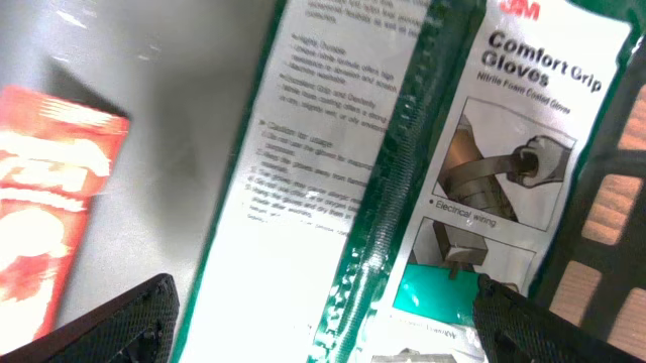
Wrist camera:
Does the surface at (40, 183) fall at a range of less than 9 cm from the camera?
no
Give me the range from the camera to the surface at (186, 75). A rough figure will do.
~13 cm
Give an estimate of the distance between the surface at (28, 49) and the surface at (186, 75). A rough figure will do.
~6 cm
Say the depth of the surface at (516, 339). A rough figure will do.
~8 cm
How far apart are the surface at (99, 58) and the surface at (516, 339) in real space, point to point? A rough figure will do.
~17 cm
